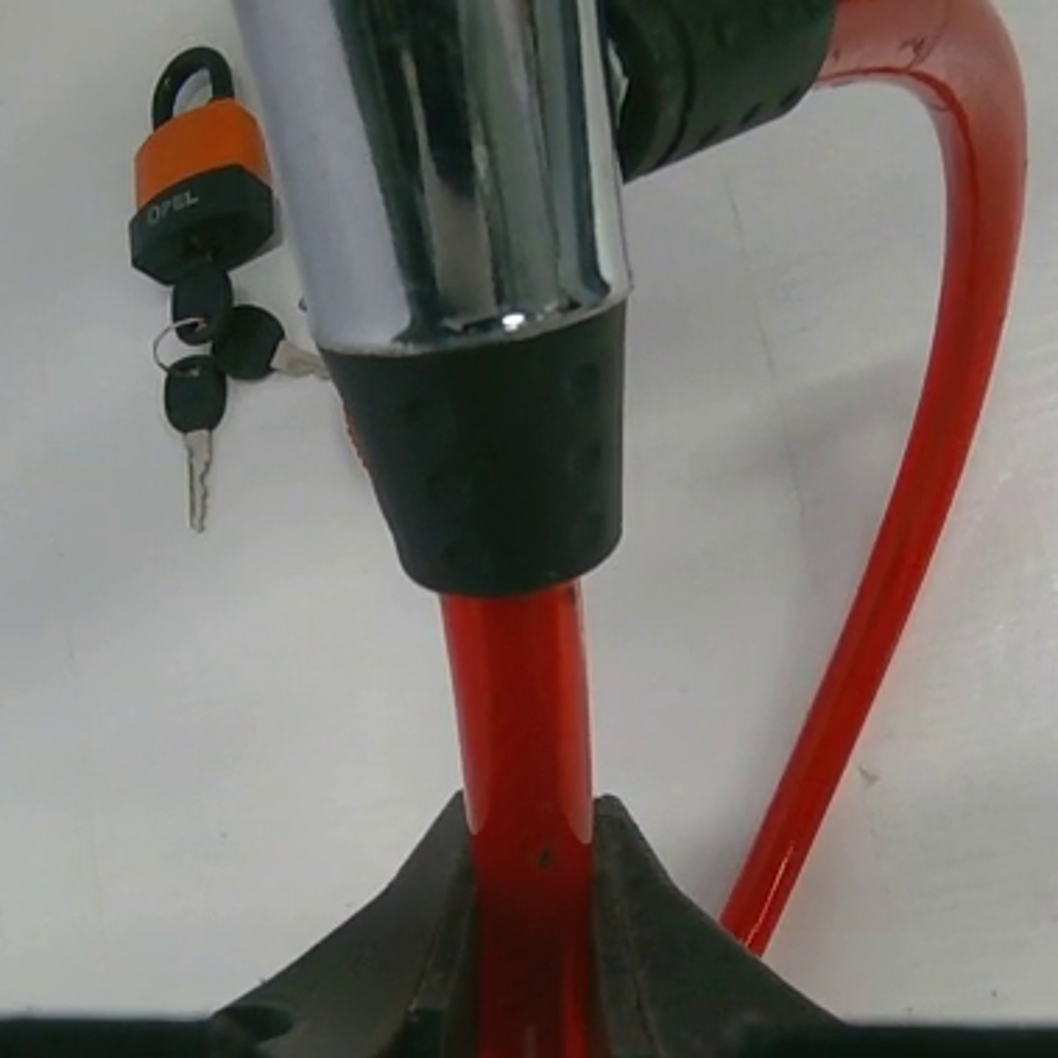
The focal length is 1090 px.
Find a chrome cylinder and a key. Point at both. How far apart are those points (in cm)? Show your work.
Chrome cylinder: at (434, 121), depth ≈ 6.8 cm
Key: at (194, 383), depth ≈ 33.3 cm
Gap in the image plane ≈ 11.9 cm
Depth gap = 33.3 − 6.8 = 26.5 cm
Total distance = √(gap in the image plane² + depth gap²) = √(11.9² + 26.5²) = 29.0 cm
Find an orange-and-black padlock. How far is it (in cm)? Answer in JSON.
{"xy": [205, 196], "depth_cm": 31.4}
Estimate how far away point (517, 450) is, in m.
0.079
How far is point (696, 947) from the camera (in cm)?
9.1
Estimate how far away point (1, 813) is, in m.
0.368
